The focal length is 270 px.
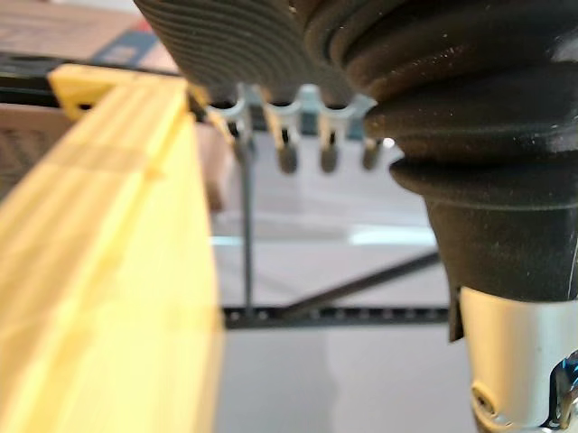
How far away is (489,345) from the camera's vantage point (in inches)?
2.68

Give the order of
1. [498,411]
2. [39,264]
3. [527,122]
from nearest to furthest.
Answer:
[527,122]
[498,411]
[39,264]

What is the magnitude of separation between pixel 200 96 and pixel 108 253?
0.082m

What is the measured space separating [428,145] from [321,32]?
0.113 feet

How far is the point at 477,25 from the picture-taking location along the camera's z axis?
1.69 inches

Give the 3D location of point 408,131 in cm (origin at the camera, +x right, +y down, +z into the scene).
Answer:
(2.4, -2.0, 6.0)

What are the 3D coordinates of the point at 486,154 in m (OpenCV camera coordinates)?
(0.035, -0.013, 0.051)

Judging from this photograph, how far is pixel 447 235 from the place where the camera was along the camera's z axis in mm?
68

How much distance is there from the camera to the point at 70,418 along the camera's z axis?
9.4 centimetres

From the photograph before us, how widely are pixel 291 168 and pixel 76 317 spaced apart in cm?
12.0

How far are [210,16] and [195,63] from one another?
17mm

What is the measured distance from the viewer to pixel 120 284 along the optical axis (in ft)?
0.428

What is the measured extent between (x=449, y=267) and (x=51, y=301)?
13.1 centimetres

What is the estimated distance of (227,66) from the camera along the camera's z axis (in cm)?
8.4

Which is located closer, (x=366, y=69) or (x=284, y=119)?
(x=366, y=69)

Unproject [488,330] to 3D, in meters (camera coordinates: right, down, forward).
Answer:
(0.046, 0.027, 0.068)

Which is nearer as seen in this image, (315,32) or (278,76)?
(315,32)

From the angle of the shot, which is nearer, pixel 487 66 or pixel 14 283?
pixel 487 66

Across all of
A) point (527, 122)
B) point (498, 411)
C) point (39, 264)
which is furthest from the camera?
point (39, 264)

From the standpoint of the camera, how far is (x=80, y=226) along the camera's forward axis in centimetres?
11.9

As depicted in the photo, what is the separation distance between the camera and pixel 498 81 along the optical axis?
0.150 ft

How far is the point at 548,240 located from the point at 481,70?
3.5 cm

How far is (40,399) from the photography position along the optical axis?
0.081 m
